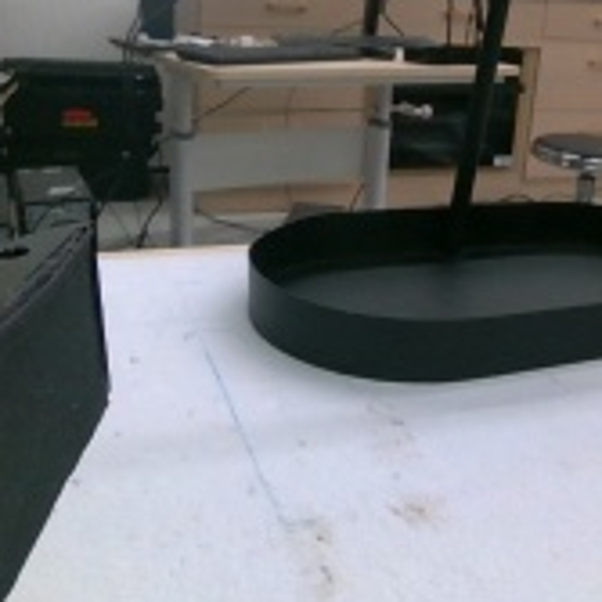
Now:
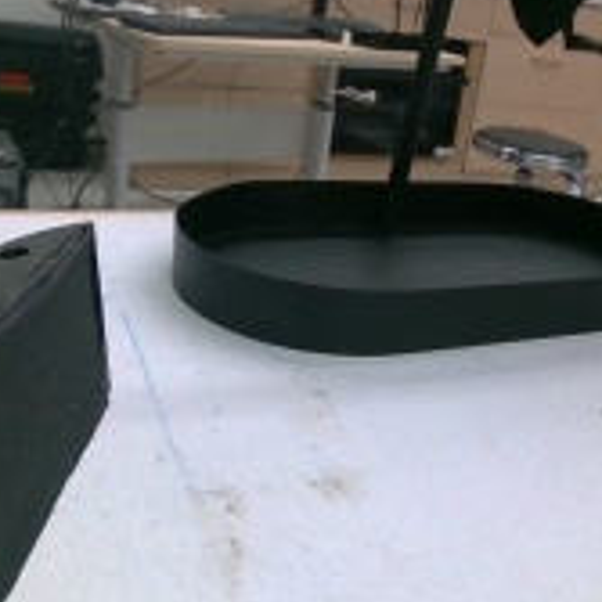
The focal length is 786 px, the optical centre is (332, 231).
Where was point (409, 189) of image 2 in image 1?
[471, 212]
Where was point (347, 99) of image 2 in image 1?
[403, 115]
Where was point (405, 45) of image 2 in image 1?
[458, 58]
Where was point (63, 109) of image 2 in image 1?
[126, 142]
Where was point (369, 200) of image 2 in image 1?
[432, 227]
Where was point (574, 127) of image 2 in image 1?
out of view
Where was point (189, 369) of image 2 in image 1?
[271, 403]
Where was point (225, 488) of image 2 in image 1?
[314, 518]
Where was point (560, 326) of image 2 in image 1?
out of view
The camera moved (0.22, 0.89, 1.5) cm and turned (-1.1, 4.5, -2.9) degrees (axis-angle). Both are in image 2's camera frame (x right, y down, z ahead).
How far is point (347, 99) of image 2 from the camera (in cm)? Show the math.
In image 1: (403, 115)
Lens distortion: small
Corrected for the turn = (403, 115) rotated by (1.1, -4.5, 2.9) degrees = (347, 102)
Disparity in y = 102 - 99 = 3 px, too small to triangulate
Depth by eye: about 272.4 cm
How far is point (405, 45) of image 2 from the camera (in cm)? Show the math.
In image 1: (458, 58)
Lens distortion: small
Corrected for the turn = (458, 58) rotated by (1.1, -4.5, 2.9) degrees = (405, 49)
Disparity in y = 49 - 45 = 4 px, too small to triangulate
Depth by eye: about 192.5 cm
